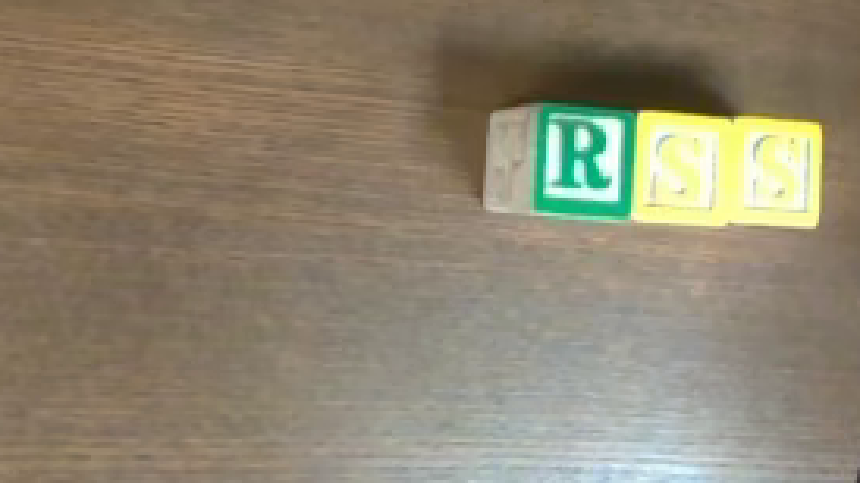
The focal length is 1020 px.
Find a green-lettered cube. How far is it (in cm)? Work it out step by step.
Position in the image: (560, 145)
Edge pixels: (486, 155), (633, 167)
Apparent size = √((633 − 486)² + (167 − 155)²) = 147 px
True size ≈ 4.0 cm
Distance = focal length × true size ÷ apparent size = 1020 × 4.0 ÷ 147 = 27.8 cm
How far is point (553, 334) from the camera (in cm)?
30.6
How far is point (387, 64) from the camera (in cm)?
29.7
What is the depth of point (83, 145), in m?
0.275
